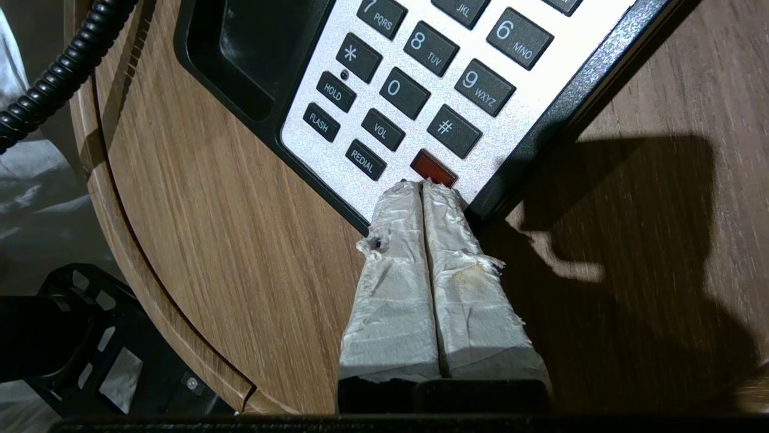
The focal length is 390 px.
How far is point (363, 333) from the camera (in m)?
0.075
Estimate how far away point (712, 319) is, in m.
0.123
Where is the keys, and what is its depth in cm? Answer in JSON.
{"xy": [414, 90], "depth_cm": 11.3}
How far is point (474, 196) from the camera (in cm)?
11.5
